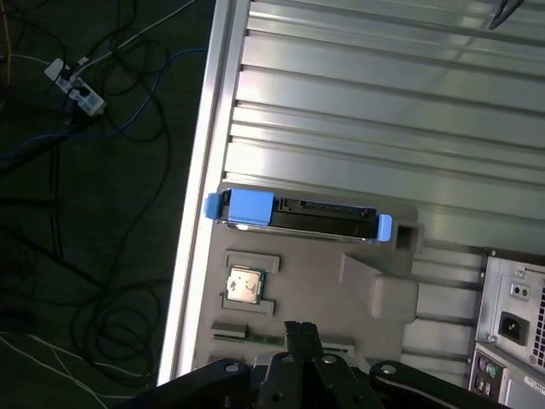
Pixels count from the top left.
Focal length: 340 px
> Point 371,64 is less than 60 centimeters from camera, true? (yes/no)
Yes.
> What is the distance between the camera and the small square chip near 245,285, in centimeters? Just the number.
35
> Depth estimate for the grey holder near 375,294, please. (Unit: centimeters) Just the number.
22
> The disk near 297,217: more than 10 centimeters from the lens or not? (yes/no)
Yes.
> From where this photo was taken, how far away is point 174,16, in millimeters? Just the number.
1167
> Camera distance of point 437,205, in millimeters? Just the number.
367
